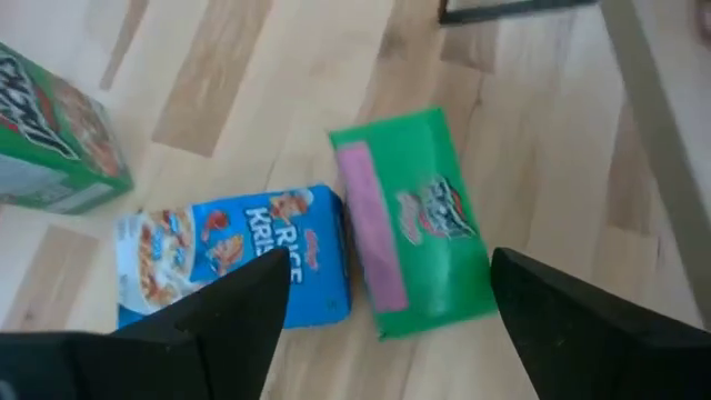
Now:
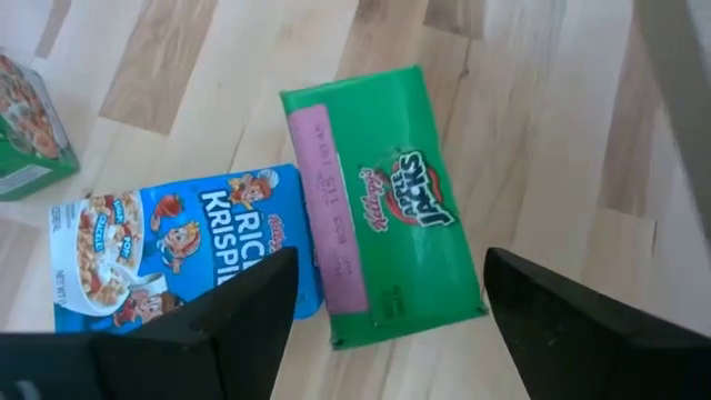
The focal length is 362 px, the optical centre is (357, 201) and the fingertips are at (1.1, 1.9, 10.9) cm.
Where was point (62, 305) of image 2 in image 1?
[124, 305]
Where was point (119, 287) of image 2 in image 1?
[173, 291]
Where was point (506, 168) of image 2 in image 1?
[517, 186]
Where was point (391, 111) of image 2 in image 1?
[417, 143]
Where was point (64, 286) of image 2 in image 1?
[126, 289]
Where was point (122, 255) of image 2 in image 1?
[176, 262]
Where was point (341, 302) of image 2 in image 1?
[384, 302]
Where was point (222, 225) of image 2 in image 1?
[264, 237]
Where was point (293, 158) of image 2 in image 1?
[330, 181]
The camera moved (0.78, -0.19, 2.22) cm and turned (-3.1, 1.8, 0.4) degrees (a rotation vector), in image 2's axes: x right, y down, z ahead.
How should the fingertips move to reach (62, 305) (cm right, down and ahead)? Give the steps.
In image 1: (124, 305)
Lens distortion: small
Without the rotation = (124, 305) rotated by (3.1, -1.8, -0.4) degrees = (112, 288)
Disparity in x = 112 - 62 = 50 px
Pixels from centre = 112 - 357 = -245 px
Depth = (focal length * move right - pixels from centre * move ahead) / disparity = (362 * 0.78 - (-245) * 2.22) / 50 = (282.36 - (-543.9)) / 50 = 826.26 / 50 = 16.5 cm
Right of the camera: about -13.7 cm
Down from the camera: about 4.8 cm
From the fingertips = (right, down, depth) - fingertips = (-13.7, 4.8, 16.5) - (1.1, 1.9, 10.9) = (-14.8, 2.9, 5.6) cm
Between the fingers? no
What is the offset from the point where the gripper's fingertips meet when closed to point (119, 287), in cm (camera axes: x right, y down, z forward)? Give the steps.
In image 1: (173, 291)
Lens distortion: small
Without the rotation = (173, 291) rotated by (3.1, -1.8, -0.4) degrees = (161, 273)
Disparity in x = 161 - 119 = 42 px
Pixels from centre = 161 - 357 = -196 px
Depth = (focal length * move right - pixels from centre * move ahead) / disparity = (362 * 0.78 - (-196) * 2.22) / 42 = (282.36 - (-435.12)) / 42 = 717.48 / 42 = 17.1 cm
Right of the camera: about -11.4 cm
Down from the camera: about 4.1 cm
From the fingertips = (right, down, depth) - fingertips = (-11.4, 4.1, 17.1) - (1.1, 1.9, 10.9) = (-12.5, 2.2, 6.2) cm
Between the fingers? no
